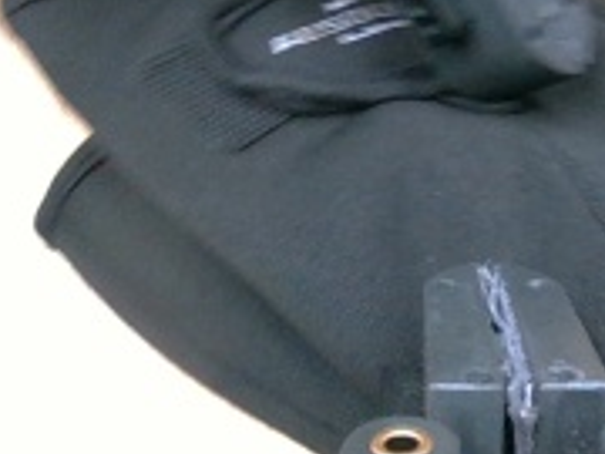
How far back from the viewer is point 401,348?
115 millimetres

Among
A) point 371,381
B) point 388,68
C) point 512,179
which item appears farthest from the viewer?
point 388,68

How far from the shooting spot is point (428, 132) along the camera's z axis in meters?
0.15

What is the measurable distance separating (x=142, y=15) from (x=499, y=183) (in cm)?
9.9

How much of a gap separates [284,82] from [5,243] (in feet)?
0.22

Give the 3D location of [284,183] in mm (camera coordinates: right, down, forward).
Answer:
(-3, -8, 148)

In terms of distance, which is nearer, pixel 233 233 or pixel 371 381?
pixel 371 381

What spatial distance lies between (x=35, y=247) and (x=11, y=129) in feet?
0.13

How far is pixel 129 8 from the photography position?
0.623 feet

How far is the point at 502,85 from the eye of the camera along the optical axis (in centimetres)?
13.3

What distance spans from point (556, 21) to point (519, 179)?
1.17 inches

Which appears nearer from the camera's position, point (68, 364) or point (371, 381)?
point (371, 381)

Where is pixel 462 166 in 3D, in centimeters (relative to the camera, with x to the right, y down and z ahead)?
(3.2, -1.2, 14.2)

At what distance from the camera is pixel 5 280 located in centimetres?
16.0

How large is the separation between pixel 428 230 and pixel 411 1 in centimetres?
4.1

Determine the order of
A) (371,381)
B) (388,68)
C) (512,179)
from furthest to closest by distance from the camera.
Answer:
(388,68) → (512,179) → (371,381)

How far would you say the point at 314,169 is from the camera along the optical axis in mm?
149

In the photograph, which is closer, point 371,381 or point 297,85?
point 371,381

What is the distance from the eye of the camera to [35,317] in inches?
6.01

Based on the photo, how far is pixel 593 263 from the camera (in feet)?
0.40

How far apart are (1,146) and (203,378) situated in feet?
0.29

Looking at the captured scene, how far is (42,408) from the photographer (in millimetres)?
145

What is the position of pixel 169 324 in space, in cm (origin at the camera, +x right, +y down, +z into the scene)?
(-2.3, 1.8, 13.8)
